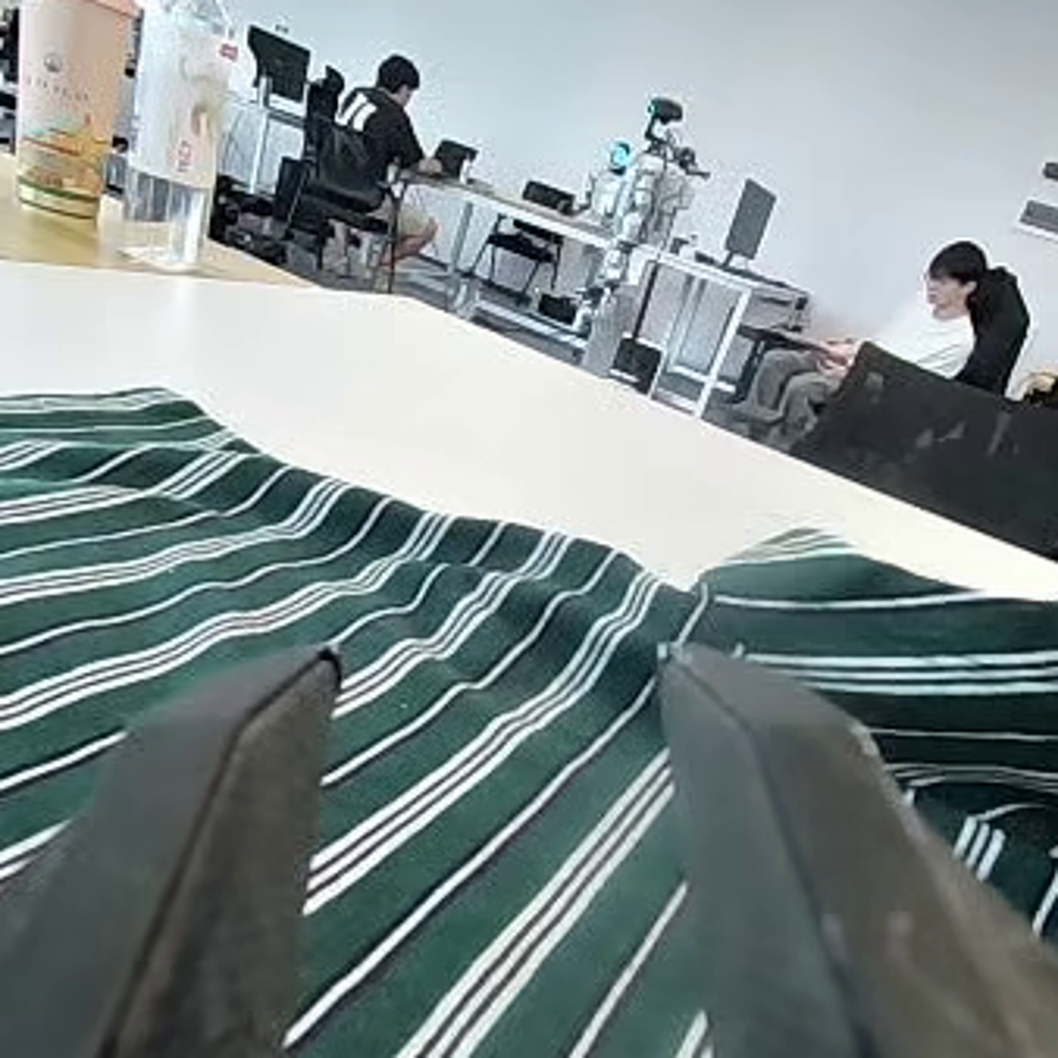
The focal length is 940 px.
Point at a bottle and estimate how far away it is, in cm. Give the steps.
Position in the image: (189, 54)
Opposite edges: (136, 99), (223, 112)
Span in the image = √((223 - 136)² + (112 - 99)²) = 88 px
True span ≈ 5.6 cm
Depth = focal length · true span / span in the image = 940 · 5.6 / 88 = 59.8 cm
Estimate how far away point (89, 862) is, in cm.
6.6
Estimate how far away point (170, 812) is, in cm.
6.9
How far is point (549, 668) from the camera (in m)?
0.294
